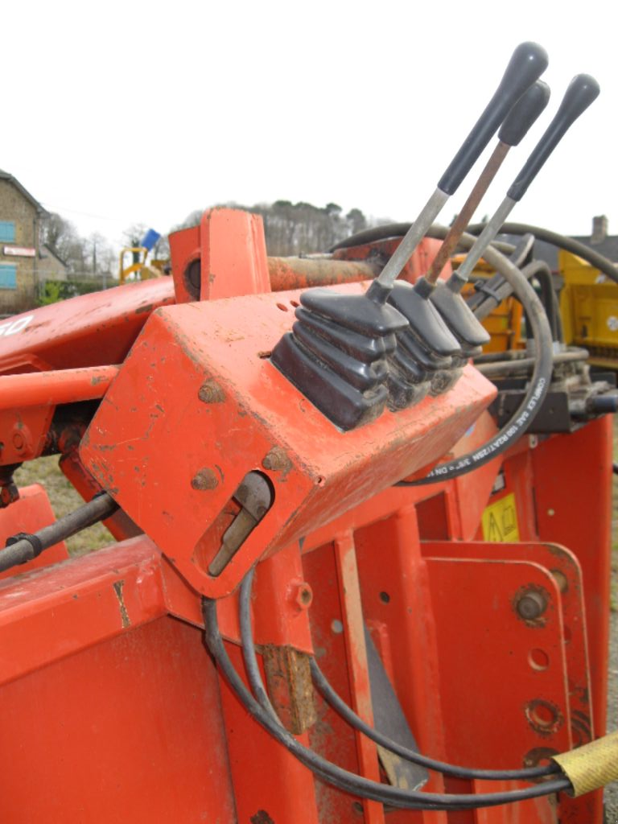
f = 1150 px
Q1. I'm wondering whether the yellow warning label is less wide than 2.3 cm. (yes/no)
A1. No.

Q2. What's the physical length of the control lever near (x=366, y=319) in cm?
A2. About 29.6 cm.

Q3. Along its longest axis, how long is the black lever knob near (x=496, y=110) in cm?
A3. About 11.9 cm.

